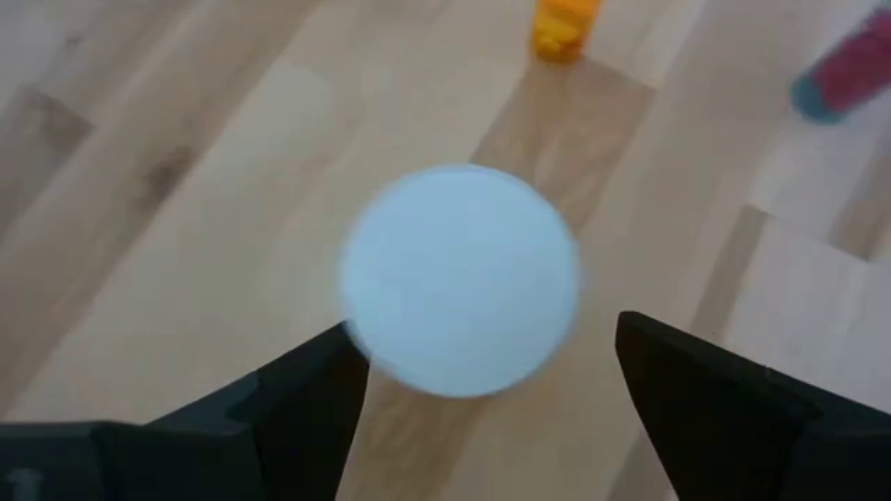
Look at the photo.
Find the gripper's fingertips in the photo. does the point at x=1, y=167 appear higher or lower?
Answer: Higher.
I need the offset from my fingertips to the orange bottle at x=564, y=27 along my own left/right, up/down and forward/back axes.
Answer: Right 2.9 cm; up 7.6 cm; forward 7.4 cm.
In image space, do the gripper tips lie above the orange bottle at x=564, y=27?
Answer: No.
